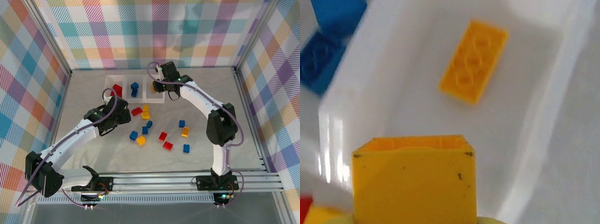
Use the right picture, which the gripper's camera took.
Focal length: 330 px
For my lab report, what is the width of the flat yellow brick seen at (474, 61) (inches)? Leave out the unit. 1.3
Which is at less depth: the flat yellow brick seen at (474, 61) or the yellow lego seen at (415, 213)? yellow lego
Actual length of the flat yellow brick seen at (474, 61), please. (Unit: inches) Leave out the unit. 2.6
